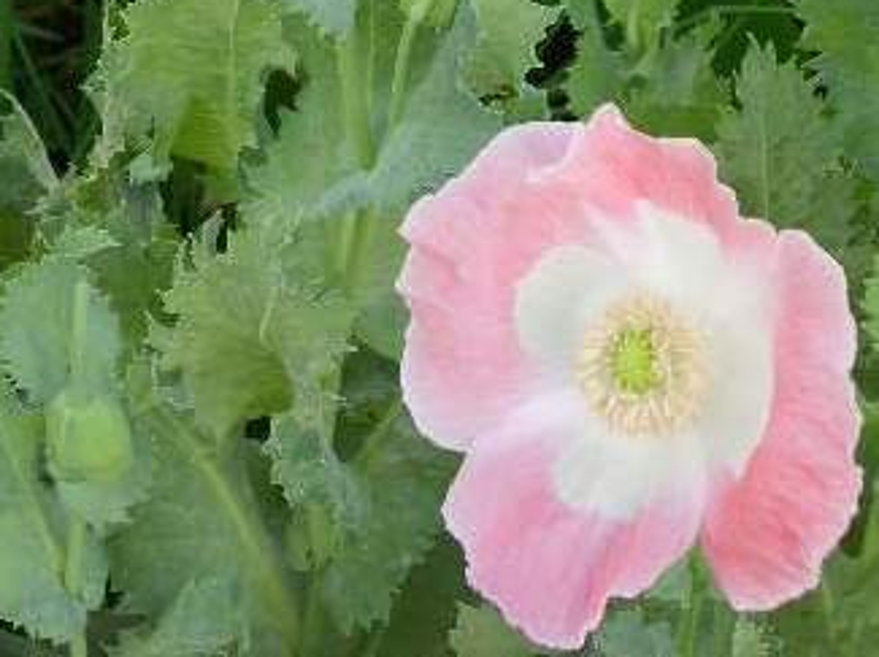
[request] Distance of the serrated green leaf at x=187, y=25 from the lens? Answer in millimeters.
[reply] 894mm
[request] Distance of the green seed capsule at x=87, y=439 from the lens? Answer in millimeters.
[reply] 744mm
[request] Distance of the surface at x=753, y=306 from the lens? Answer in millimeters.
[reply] 775mm
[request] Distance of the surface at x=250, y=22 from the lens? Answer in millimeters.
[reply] 891mm
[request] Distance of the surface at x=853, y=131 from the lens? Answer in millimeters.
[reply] 899mm
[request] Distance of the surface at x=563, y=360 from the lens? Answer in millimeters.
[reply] 789mm
